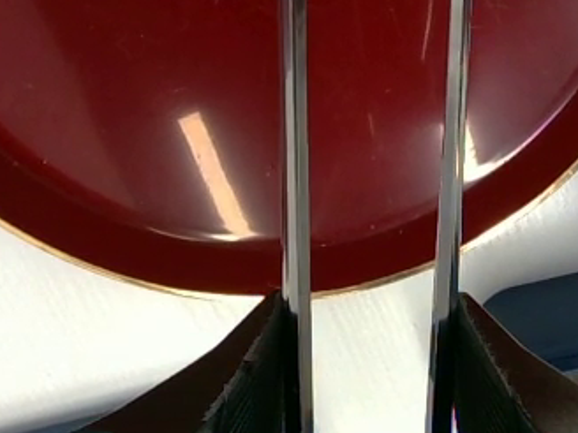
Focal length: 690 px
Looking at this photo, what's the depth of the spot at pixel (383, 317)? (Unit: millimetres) 285
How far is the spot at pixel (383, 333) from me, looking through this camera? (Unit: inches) 11.3
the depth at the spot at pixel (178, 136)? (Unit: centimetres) 26.7
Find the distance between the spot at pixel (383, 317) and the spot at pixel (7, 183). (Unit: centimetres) 15.4
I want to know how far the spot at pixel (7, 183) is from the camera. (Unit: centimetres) 27.4
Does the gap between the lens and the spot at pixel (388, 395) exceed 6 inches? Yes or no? Yes.
